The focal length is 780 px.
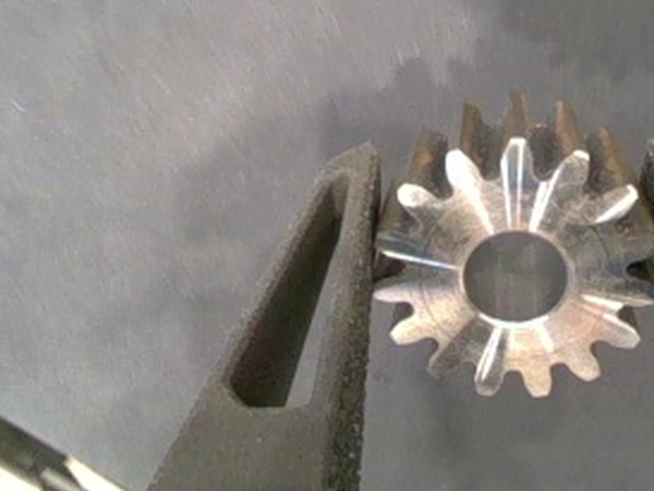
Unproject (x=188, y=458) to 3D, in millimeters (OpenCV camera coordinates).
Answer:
(-12, 19, 74)

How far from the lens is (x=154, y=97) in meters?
0.219

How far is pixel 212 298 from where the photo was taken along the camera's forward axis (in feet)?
0.807

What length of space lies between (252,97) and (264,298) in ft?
0.427

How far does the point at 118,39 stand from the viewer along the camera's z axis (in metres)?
0.214

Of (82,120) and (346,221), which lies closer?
(346,221)

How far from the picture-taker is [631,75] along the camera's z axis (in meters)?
0.185

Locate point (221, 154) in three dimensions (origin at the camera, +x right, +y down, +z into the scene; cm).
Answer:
(-2.8, -2.6, 22.2)

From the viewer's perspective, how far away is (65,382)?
274 mm

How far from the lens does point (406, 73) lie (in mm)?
199

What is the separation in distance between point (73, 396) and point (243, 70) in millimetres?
132

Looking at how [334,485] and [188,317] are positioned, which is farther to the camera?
[188,317]

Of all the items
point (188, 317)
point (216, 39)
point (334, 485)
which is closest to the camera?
point (334, 485)

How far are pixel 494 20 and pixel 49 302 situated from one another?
0.165m

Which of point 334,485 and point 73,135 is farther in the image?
point 73,135

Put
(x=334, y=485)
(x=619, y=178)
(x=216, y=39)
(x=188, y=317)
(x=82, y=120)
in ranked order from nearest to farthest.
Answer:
1. (x=334, y=485)
2. (x=619, y=178)
3. (x=216, y=39)
4. (x=82, y=120)
5. (x=188, y=317)

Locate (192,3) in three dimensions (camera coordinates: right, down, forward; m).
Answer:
(-0.034, -0.063, 0.205)

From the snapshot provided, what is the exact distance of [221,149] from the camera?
0.222 m

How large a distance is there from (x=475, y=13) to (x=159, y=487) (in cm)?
14.9

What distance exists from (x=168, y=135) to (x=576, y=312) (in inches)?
5.76

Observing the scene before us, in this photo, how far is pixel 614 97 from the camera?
188mm

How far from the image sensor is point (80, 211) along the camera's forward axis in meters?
0.242

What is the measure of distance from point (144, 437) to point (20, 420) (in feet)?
0.146
